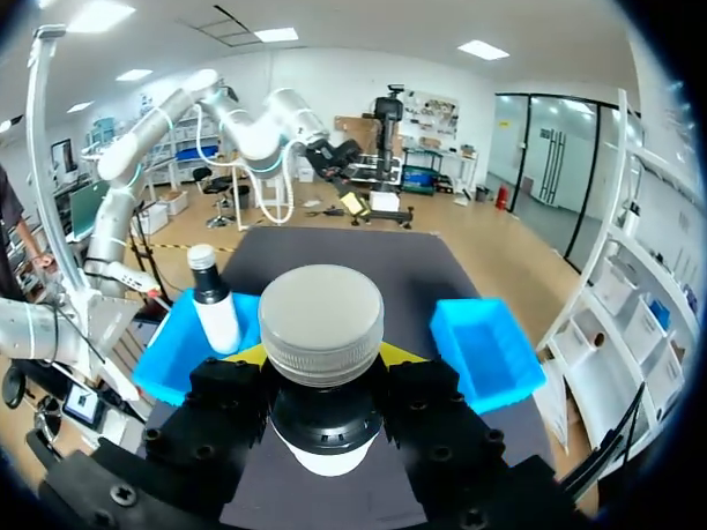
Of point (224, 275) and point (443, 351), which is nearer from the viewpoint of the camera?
point (443, 351)

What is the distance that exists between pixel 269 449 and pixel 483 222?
11.885 ft

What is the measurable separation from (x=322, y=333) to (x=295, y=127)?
54.3cm

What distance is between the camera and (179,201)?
252.9 cm

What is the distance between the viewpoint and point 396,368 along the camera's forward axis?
0.087m

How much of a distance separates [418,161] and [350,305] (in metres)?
4.652

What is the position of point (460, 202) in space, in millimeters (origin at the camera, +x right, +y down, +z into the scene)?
(1776, -1007, 3676)

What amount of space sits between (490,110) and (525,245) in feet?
10.445

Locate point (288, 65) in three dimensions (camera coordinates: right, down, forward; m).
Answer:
(-1.078, -3.520, 3.117)

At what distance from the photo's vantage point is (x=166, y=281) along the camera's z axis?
1521mm

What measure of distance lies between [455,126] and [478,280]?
3589 mm

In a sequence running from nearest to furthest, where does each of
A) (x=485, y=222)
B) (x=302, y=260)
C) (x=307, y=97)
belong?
(x=302, y=260) → (x=485, y=222) → (x=307, y=97)

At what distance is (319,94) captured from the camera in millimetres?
3491

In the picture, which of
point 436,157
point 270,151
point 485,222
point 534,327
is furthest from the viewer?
point 436,157

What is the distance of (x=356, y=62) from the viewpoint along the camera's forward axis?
323.0 cm

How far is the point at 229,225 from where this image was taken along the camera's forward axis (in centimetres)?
235.6

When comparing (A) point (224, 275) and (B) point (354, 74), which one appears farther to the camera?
(B) point (354, 74)

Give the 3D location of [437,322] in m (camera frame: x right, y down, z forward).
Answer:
(0.168, 0.116, 0.461)

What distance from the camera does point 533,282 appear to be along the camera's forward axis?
2.021 metres

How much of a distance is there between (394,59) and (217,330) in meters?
4.890

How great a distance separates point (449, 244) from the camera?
251.3cm

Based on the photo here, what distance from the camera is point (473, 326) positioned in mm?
489

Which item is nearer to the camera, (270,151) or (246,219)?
(270,151)
